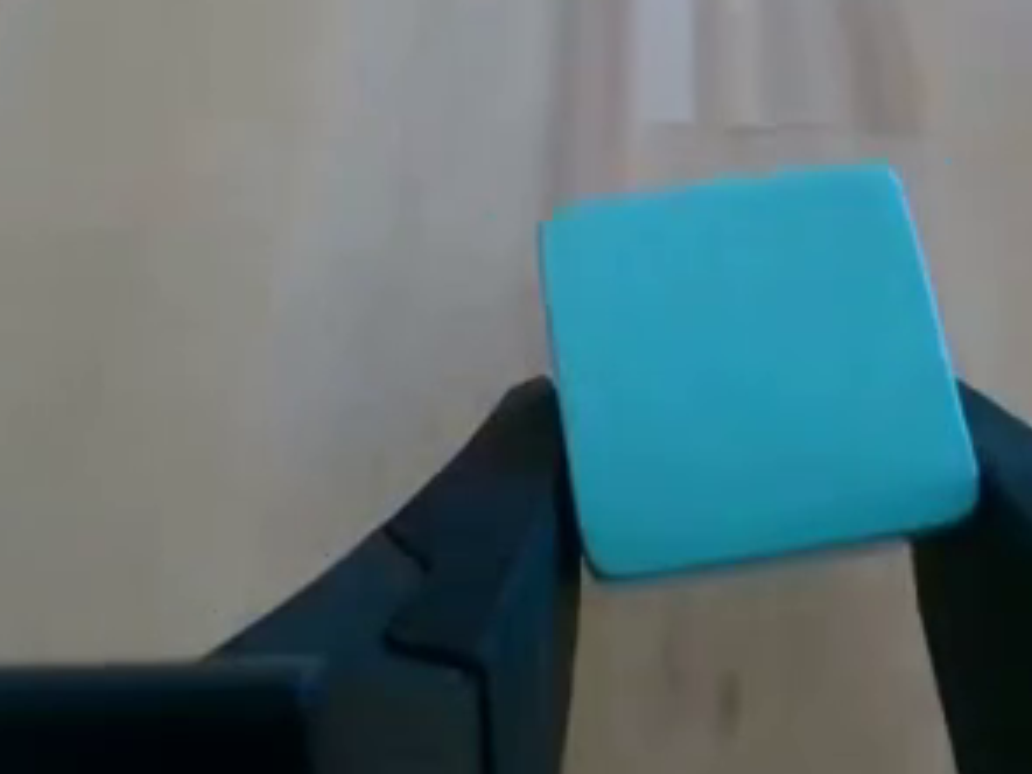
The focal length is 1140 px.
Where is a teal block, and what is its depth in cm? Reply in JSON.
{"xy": [743, 323], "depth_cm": 8.3}
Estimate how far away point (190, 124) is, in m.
0.154
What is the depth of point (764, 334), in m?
0.082
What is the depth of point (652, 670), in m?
0.122
